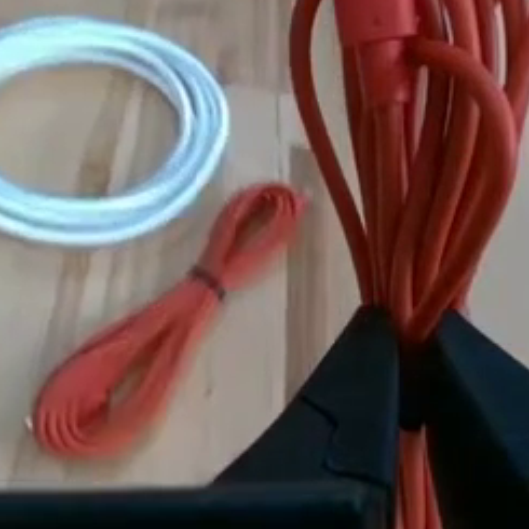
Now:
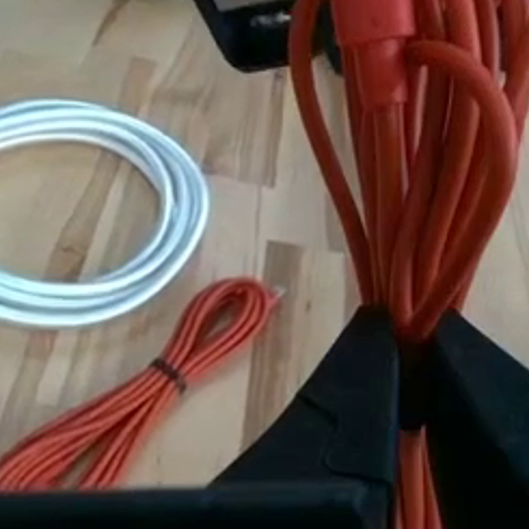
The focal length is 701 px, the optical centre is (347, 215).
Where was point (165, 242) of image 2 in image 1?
[188, 155]
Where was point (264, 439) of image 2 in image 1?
on the gripper
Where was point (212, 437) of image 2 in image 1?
[259, 339]
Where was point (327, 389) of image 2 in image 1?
on the gripper
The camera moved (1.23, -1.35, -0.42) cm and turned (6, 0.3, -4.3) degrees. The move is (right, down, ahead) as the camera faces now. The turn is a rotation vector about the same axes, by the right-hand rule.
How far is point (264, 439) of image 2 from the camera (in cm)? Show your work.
Same point in image 1: it moves with the camera, so can't triangulate
Estimated depth ~ 6.6 cm
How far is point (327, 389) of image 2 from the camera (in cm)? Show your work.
Same point in image 1: it moves with the camera, so can't triangulate
Estimated depth ~ 7.7 cm
